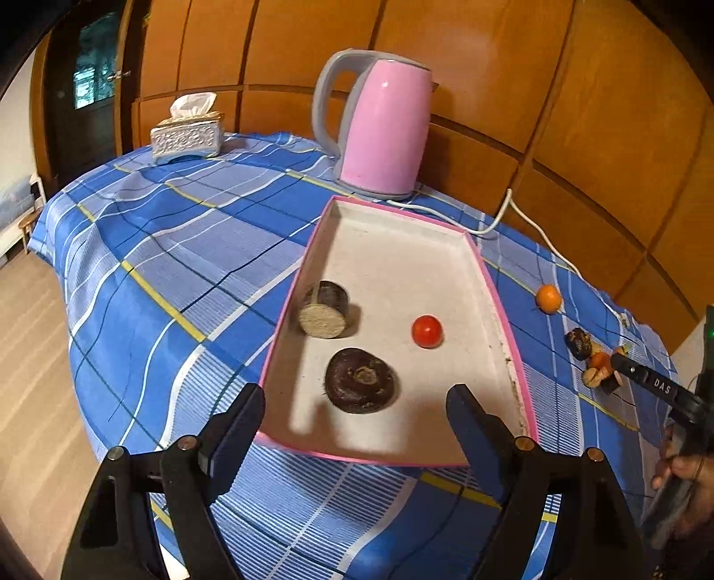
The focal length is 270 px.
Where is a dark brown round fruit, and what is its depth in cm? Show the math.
Location: (358, 379)
Edge pixels: (327, 367), (391, 399)
Size in the image = √((391 - 327)² + (399 - 367)²) = 72 px
Real size ≈ 4.5 cm
Distance from the camera = focal length · real size / size in the image = 270 · 4.5 / 72 = 16.9 cm
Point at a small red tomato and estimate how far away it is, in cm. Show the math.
Location: (427, 333)
Edge pixels: (427, 315), (427, 348)
Size in the image = 348 - 315 = 33 px
Real size ≈ 2.6 cm
Distance from the camera = focal length · real size / size in the image = 270 · 2.6 / 33 = 21.3 cm
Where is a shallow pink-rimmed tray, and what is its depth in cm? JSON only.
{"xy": [402, 267], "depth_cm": 29.8}
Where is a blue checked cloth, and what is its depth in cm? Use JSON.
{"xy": [174, 263], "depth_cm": 23.6}
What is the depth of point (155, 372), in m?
0.17
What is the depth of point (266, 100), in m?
0.56
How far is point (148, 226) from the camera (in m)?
0.27
